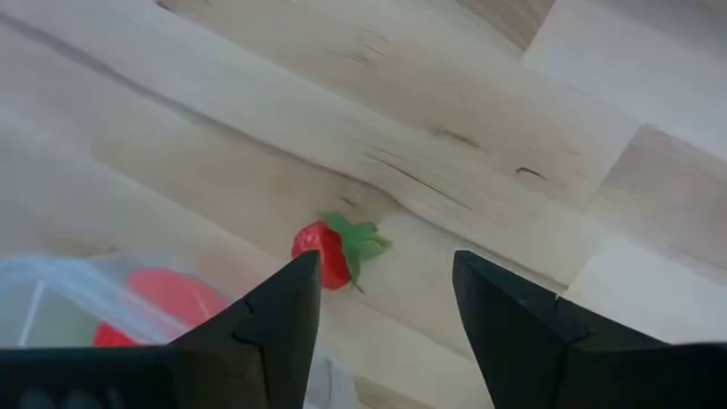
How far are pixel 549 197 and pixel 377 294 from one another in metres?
0.093

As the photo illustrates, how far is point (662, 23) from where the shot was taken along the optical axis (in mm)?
140

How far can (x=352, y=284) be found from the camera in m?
0.189

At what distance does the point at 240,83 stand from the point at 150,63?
5.2 cm

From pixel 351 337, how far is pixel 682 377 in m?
0.169

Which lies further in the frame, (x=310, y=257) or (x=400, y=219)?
(x=400, y=219)

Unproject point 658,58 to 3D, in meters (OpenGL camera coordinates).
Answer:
(0.115, 0.057, -0.143)

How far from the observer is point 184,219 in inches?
8.02

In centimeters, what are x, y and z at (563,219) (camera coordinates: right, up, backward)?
(8.9, -0.7, -16.3)

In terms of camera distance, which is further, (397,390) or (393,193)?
(397,390)

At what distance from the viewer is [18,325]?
0.533 ft

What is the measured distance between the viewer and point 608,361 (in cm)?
5.1

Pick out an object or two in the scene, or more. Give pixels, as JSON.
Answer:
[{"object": "strawberry", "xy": [324, 252]}]

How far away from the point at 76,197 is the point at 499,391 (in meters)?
0.245

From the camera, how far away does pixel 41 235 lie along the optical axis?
229 millimetres

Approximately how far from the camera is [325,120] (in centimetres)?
17.5

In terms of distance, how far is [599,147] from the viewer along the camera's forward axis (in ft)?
0.504
